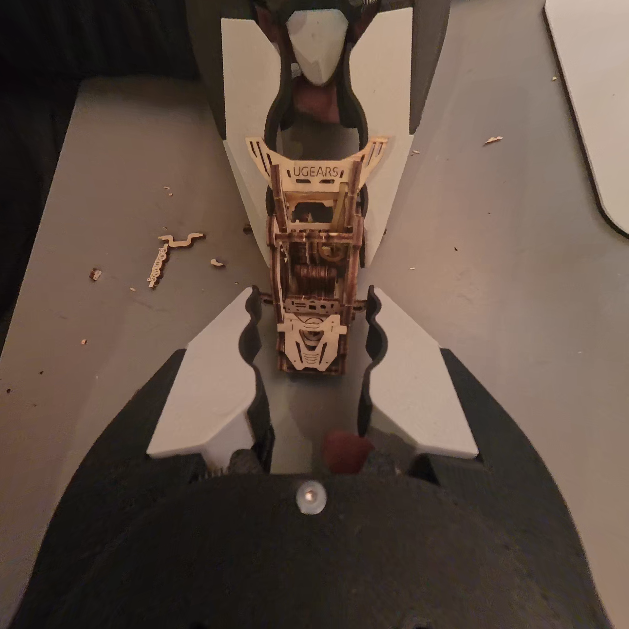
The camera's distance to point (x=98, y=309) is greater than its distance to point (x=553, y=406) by 4.2 centimetres.
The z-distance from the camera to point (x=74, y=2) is 18.8 centimetres.
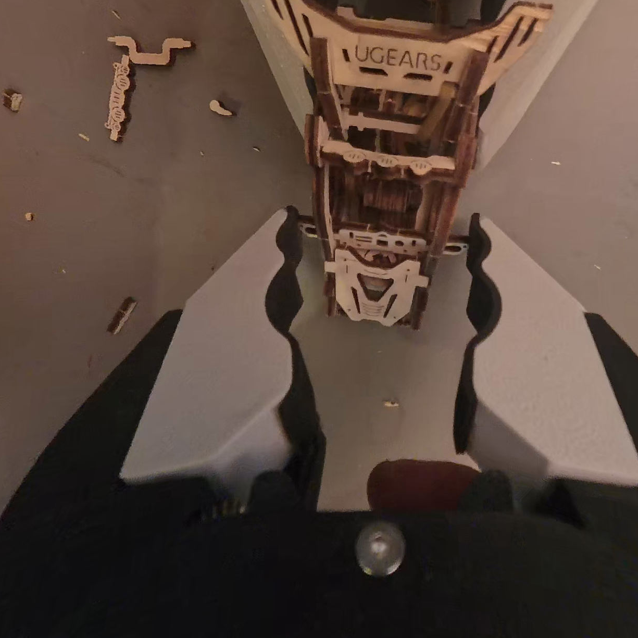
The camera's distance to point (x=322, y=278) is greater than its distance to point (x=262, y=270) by 7.0 centimetres.
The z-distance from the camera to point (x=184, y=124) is 16.8 centimetres.
